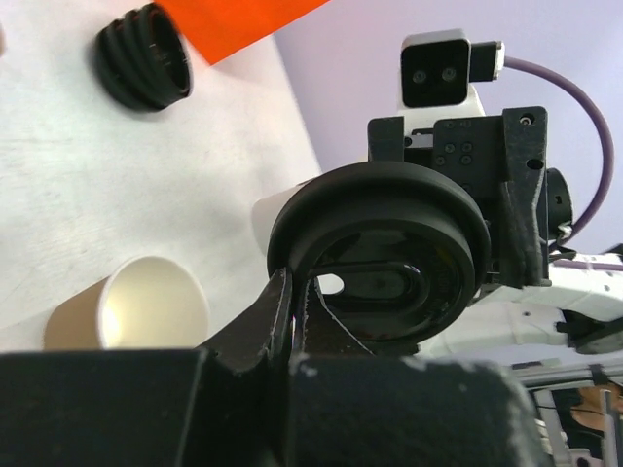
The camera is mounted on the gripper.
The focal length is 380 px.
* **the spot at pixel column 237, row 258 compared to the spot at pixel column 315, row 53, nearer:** the spot at pixel column 237, row 258
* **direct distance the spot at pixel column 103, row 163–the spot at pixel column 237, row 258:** 19.5 cm
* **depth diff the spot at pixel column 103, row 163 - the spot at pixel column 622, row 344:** -7.4 cm
